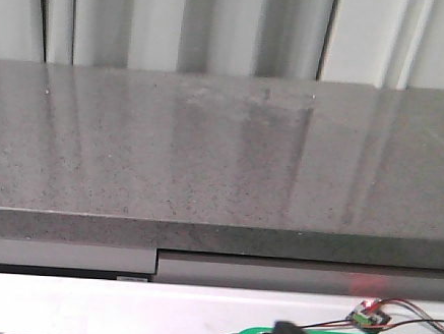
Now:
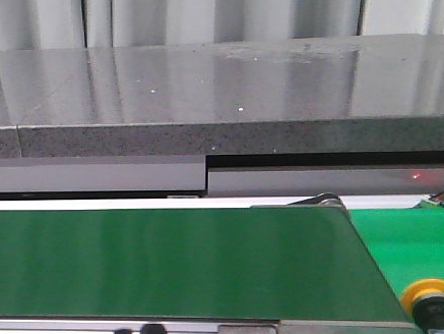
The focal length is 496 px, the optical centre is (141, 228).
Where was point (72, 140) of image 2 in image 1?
[23, 223]
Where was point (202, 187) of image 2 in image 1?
[152, 271]
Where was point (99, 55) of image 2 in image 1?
[58, 80]
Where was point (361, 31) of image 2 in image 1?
[319, 77]
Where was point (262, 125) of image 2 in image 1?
[213, 228]
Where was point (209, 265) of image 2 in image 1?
out of view
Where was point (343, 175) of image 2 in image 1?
[286, 274]
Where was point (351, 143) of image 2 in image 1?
[295, 250]
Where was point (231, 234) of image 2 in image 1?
out of view
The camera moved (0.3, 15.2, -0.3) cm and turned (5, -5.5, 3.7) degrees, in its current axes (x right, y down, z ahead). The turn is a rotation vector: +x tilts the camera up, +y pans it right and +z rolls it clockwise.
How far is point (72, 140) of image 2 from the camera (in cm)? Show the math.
Same point in image 1: (23, 223)
Lens distortion: small
Corrected for the turn = (23, 223) rotated by (-5, 5.5, -3.7) degrees = (73, 272)
Parallax in y = 272 - 140 = 132 px
Pixels from centre = 272 - 228 = 44 px
Depth = (focal length · move down - pixels from centre · move ahead) / parallax = (496 · 15.2 - 44 · (-0.3)) / 132 = (7539.2 - (-13.2)) / 132 = 7552.4 / 132 = 57.2 cm
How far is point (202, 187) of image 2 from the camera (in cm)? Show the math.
Same point in image 1: (152, 271)
Lens distortion: small
Corrected for the turn = (152, 271) rotated by (-5, 5.5, -3.7) degrees = (205, 313)
Parallax in y = 313 - 187 = 126 px
Pixels from centre = 313 - 228 = 85 px
Depth = (focal length · move down - pixels from centre · move ahead) / parallax = (496 · 15.2 - 85 · (-0.3)) / 126 = (7539.2 - (-25.5)) / 126 = 7564.7 / 126 = 60.0 cm
